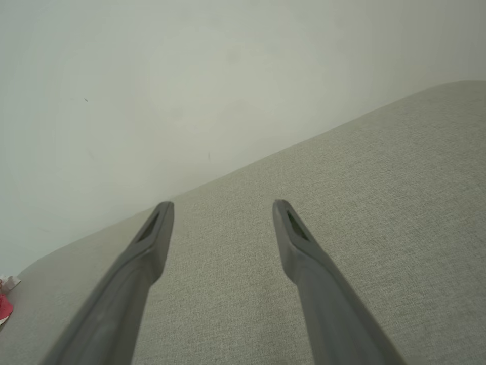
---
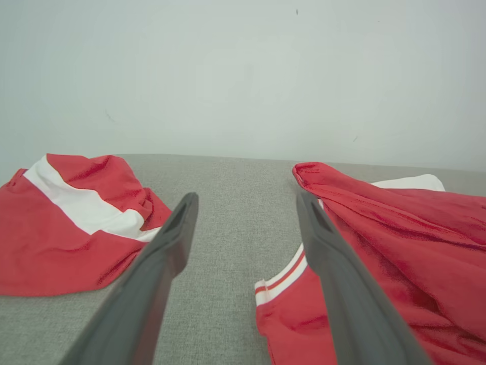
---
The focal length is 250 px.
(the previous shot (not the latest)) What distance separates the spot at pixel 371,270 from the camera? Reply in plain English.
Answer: The z-distance from the camera to the spot at pixel 371,270 is 19.6cm.
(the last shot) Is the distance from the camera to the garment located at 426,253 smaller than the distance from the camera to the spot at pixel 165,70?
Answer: Yes.
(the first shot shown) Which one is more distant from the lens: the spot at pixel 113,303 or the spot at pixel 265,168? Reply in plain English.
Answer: Between the spot at pixel 113,303 and the spot at pixel 265,168, the greater distance from the camera belongs to the spot at pixel 265,168.
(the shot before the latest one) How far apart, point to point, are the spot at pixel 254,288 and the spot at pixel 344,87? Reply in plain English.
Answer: The 3D distance between the spot at pixel 254,288 and the spot at pixel 344,87 comes to 50.0cm.
